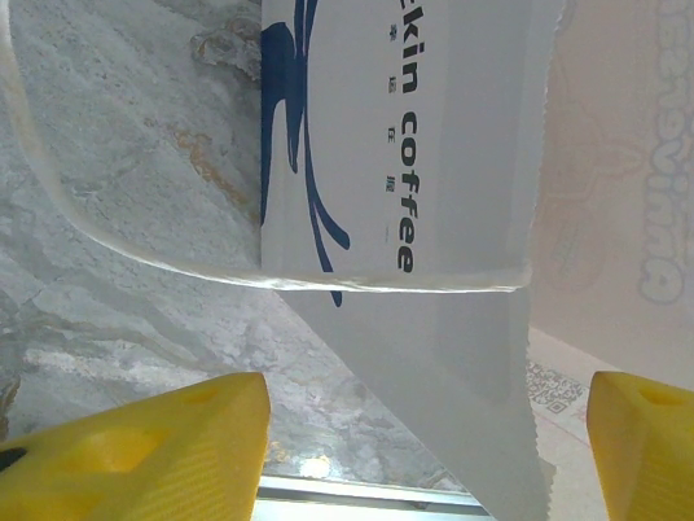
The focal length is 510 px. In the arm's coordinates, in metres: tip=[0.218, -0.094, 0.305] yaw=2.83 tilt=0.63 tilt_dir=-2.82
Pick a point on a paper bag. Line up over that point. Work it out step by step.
Paper bag: at (677, 254)
Where the gripper would land: (210, 230)
Error right in the image ≈ 0.152 m
Error up in the image ≈ 0.006 m (as if seen from straight overhead; perspective puts the point's pixel below the landing spot)
Image right, in the arm's axes = (cos(yaw), sin(yaw)) = (cos(2.83), sin(2.83)) = (-0.952, 0.307)
Image up, in the arm's axes = (-sin(yaw), cos(yaw)) = (-0.307, -0.952)
Move = error right × image right + error up × image up = 0.152 × (-0.952, 0.307) + 0.006 × (-0.307, -0.952) = (-0.147, 0.041) m
Target = tip + move = (0.218, -0.094) + (-0.147, 0.041) = (0.071, -0.053) m
Distance to move = √((-0.147)² + 0.041²) = 0.153 m
Lined up already (within 0.02 m)? 0.153 ≥ 0.02, so no
